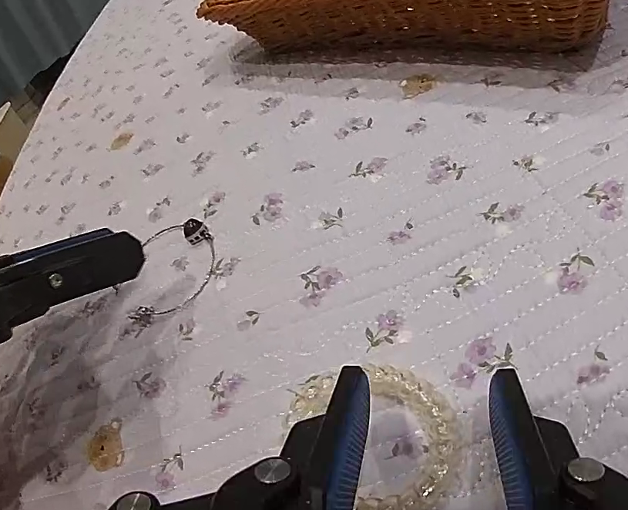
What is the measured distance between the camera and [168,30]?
467 mm

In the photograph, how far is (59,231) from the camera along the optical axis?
0.937ft

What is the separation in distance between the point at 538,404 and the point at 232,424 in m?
0.101

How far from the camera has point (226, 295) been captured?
196mm

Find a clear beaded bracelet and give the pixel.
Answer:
(424, 426)

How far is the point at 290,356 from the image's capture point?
0.541 feet

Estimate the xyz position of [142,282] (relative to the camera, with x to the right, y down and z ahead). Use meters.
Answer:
(-0.085, 0.013, 0.223)

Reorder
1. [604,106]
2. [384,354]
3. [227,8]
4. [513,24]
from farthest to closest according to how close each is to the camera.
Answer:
1. [227,8]
2. [513,24]
3. [604,106]
4. [384,354]

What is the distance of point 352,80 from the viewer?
26.7 centimetres

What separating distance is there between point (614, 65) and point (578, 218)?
113mm

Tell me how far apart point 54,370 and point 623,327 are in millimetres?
247

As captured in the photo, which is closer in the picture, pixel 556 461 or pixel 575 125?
pixel 556 461

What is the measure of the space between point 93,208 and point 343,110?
169 millimetres

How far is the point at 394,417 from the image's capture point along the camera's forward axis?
0.135 meters

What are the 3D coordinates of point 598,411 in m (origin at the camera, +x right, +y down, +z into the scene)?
(0.077, 0.044, 0.109)

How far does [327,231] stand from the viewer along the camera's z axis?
197mm

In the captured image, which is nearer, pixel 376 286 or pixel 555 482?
pixel 555 482

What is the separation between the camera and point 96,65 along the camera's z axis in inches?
20.02
